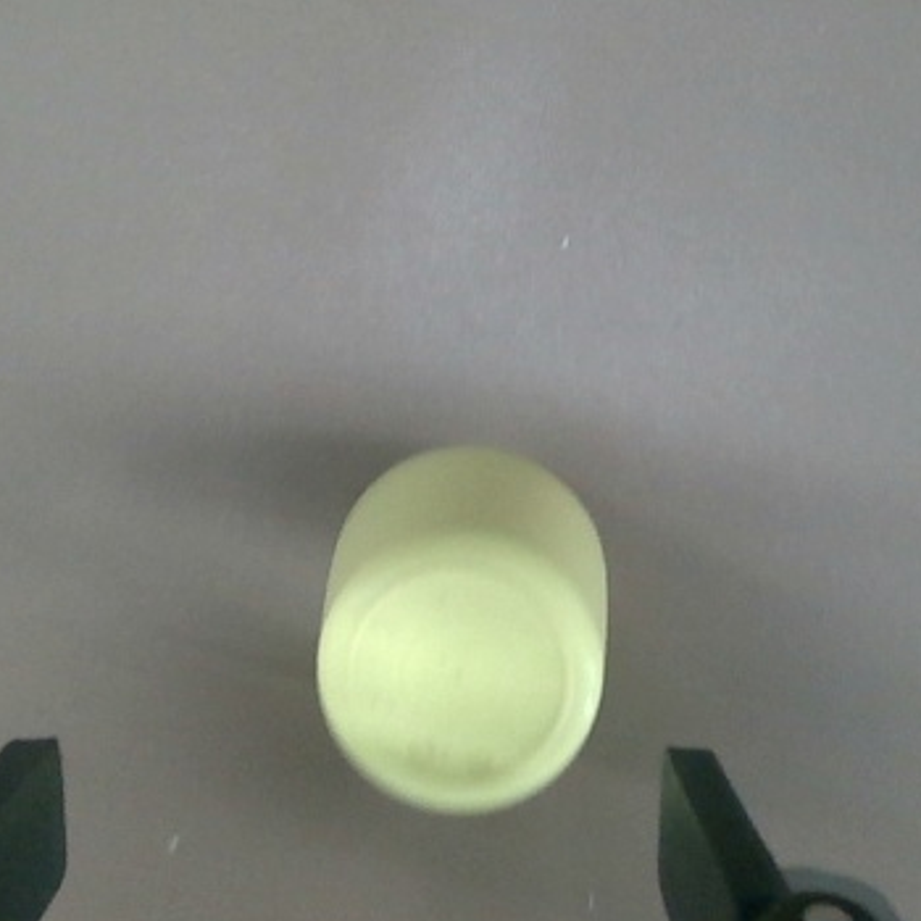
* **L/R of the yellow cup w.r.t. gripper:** Right.
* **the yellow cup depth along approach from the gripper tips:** 3 centimetres.
